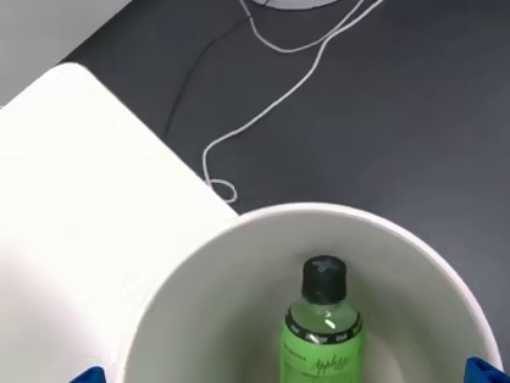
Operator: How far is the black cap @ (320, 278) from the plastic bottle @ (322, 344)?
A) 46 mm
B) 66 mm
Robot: A
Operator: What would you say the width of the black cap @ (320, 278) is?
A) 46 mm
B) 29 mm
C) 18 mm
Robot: B
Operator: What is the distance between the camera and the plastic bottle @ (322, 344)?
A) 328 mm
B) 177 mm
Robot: A
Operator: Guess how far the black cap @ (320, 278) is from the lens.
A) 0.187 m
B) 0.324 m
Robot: B
